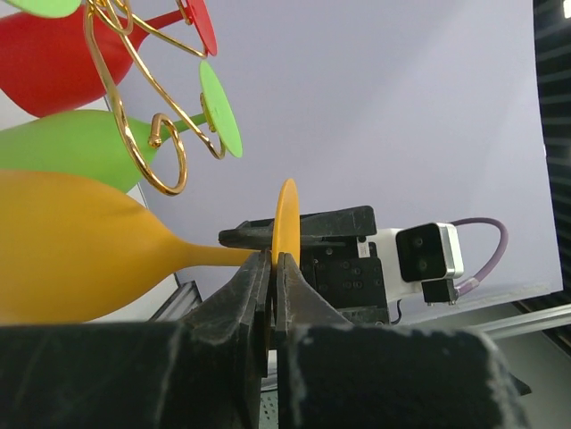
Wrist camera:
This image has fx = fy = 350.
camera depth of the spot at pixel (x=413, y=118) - 79.4 cm
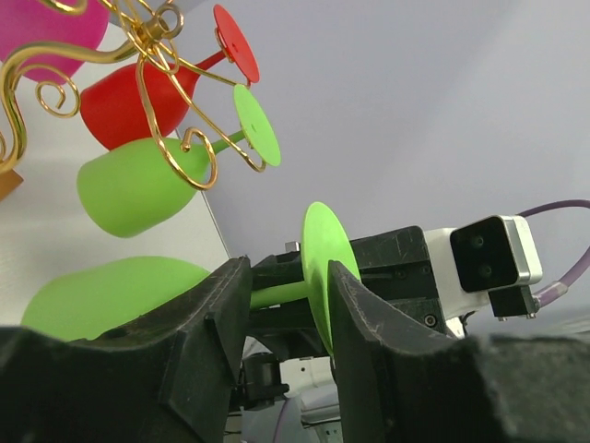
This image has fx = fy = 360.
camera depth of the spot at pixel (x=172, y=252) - 68.1 cm
